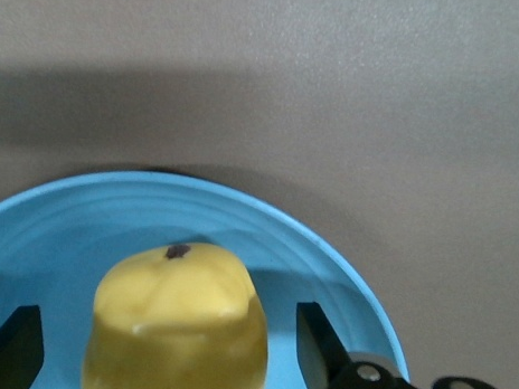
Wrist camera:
Measured left/right from the fingertips, the light-blue plate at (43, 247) sits 5 cm left.
